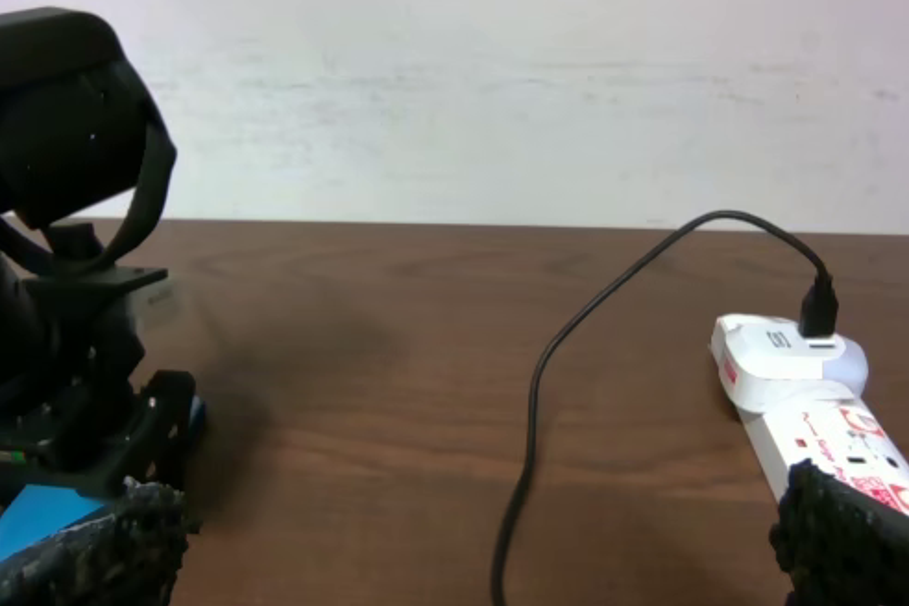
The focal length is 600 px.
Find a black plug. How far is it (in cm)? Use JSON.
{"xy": [821, 303], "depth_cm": 32.5}
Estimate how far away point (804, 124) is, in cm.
54.3
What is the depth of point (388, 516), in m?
0.306
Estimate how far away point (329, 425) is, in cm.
36.5
